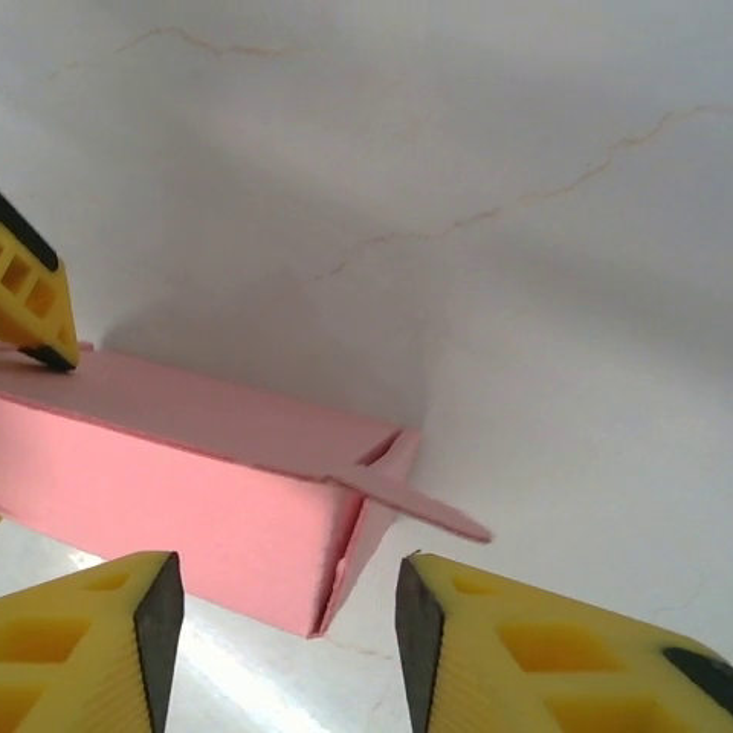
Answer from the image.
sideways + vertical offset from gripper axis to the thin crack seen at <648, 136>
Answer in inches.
5.4 to the right, then 1.9 up
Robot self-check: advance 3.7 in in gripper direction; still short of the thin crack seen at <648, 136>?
yes
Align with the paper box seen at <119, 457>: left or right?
left
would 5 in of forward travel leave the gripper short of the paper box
no
